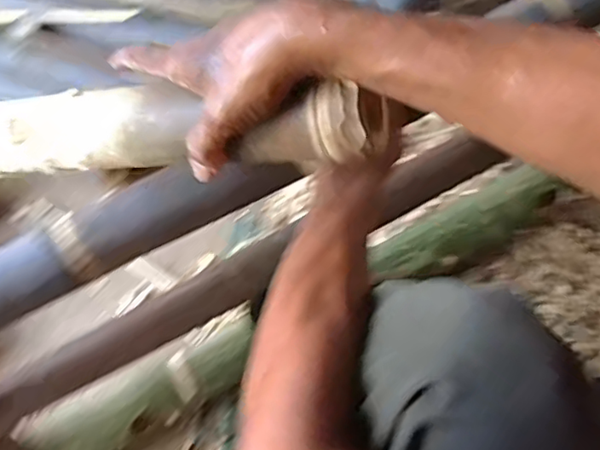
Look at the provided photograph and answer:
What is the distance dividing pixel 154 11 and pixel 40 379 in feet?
1.939

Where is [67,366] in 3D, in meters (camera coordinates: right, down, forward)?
(-0.230, 0.140, 0.600)

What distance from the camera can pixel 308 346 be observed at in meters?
0.331

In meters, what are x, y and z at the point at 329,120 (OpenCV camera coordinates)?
(0.018, -0.063, 0.353)

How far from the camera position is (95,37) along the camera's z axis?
93.8cm

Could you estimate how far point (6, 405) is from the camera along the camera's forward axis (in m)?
0.583

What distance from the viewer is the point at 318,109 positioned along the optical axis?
0.353m

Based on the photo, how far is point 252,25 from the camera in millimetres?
328

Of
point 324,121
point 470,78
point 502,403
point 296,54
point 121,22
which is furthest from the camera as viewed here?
point 121,22

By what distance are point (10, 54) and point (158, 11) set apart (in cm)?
25.0

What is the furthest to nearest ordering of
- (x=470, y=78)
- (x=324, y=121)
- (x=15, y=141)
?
(x=15, y=141)
(x=324, y=121)
(x=470, y=78)

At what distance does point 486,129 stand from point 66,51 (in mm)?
820

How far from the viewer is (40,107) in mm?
472

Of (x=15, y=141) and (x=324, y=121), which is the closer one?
(x=324, y=121)

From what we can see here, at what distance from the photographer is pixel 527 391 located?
261mm

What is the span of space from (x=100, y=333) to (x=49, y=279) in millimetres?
127

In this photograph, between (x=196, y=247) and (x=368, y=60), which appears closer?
(x=368, y=60)

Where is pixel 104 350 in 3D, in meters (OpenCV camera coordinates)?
(-0.197, 0.126, 0.608)

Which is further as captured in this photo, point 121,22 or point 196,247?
point 121,22

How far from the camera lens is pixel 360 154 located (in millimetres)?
364

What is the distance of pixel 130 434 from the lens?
0.680 m

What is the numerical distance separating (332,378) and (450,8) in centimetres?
88.2

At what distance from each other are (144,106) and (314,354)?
215 millimetres
